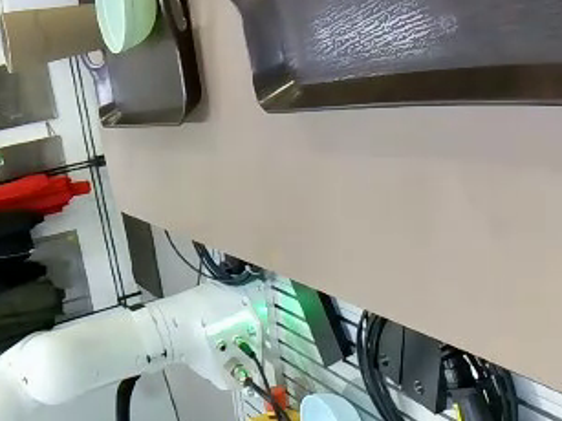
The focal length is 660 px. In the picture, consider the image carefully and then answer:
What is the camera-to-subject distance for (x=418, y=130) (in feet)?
1.379

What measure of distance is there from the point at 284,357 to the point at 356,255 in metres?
0.545

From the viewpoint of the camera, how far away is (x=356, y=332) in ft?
2.703

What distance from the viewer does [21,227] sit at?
3.969m

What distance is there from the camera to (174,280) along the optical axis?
3916 millimetres

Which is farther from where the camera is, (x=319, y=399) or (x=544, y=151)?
(x=319, y=399)

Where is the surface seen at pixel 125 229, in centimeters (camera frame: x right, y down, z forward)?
(-105.8, 12.3, 445.3)

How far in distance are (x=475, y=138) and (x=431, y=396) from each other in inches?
15.24

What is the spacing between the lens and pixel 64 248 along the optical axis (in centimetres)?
430.6

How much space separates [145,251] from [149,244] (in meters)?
0.098

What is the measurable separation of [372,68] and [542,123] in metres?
0.143

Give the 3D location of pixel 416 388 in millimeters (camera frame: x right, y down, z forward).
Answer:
(151, 191, 698)

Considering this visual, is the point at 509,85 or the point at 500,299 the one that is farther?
the point at 500,299

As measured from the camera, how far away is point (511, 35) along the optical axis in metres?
0.329

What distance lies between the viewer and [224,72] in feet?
2.135

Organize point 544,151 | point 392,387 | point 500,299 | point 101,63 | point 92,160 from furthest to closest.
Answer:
point 92,160, point 101,63, point 392,387, point 500,299, point 544,151

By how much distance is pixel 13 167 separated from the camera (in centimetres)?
403.8

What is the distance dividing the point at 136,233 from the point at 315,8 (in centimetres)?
400.3

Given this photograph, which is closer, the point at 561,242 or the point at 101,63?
the point at 561,242

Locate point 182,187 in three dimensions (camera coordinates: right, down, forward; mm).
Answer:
(-125, -30, 838)

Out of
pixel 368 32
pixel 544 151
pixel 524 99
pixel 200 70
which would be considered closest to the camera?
pixel 524 99

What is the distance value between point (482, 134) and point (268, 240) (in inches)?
12.59

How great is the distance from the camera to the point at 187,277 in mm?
3655
